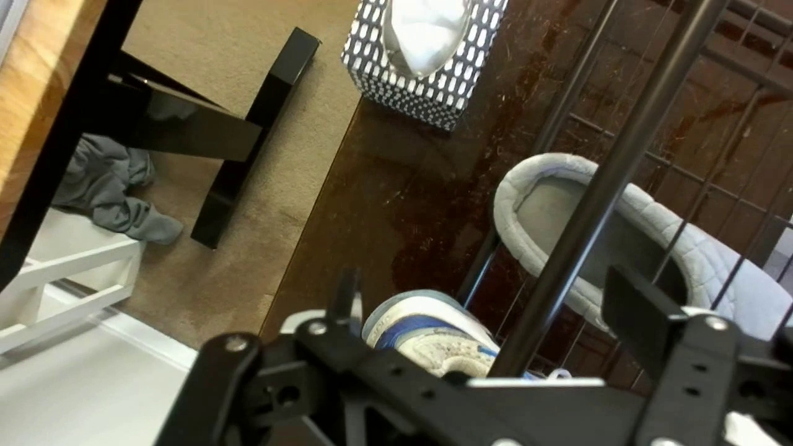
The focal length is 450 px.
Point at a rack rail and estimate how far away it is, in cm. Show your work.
Location: (614, 174)
Endpoints: (593, 178), (621, 194)
Span in pixels = sqrt((621 - 593)**2 + (194 - 178)**2) = 32 px
Real span ~ 1.3 cm
Distance from the camera = focal length * real span / span in pixels = 450 * 1.3 / 32 = 18.3 cm
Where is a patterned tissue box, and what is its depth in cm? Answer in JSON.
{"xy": [427, 92], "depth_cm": 37.5}
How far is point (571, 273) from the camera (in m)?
0.20
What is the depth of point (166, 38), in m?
1.28
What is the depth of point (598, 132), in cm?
49.7
